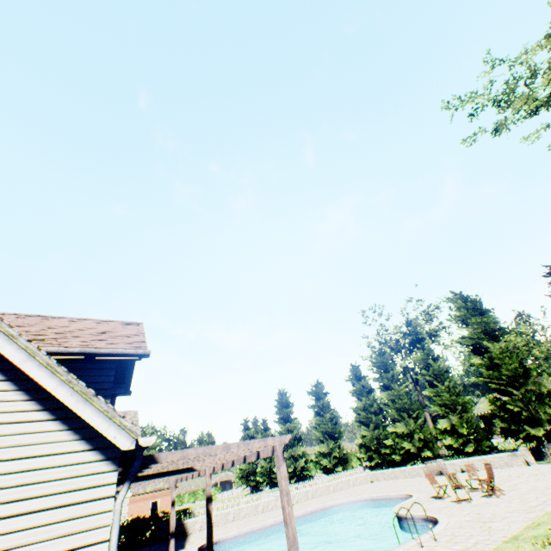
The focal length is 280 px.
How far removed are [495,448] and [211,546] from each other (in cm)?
2598

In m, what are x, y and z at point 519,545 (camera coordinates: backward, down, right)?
(-7.14, 7.00, 6.33)

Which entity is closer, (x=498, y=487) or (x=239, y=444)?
(x=239, y=444)

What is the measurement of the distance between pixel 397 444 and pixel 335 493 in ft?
25.6

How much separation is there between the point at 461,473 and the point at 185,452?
24.9 m

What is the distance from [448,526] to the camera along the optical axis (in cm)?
953

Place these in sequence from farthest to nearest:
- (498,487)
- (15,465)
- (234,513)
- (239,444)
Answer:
(234,513), (498,487), (239,444), (15,465)

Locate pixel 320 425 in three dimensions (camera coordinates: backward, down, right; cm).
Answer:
(-3503, 1910, 575)

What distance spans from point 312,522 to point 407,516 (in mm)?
9526

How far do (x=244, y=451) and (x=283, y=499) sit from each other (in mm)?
1322

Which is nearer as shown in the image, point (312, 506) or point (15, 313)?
point (15, 313)

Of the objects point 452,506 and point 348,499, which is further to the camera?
point 348,499

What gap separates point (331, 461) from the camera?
32.7 m

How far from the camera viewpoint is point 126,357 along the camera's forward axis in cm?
654

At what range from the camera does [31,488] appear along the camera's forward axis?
12.8 ft

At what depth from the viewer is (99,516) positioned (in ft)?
13.3

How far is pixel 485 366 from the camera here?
909 inches

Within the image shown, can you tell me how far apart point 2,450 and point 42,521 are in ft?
3.74

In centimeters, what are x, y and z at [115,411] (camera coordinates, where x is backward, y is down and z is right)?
(-445, 221, -258)

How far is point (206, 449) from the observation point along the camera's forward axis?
5359mm

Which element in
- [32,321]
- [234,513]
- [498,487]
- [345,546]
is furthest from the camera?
[234,513]

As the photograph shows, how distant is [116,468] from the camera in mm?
4441

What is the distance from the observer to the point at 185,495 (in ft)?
251
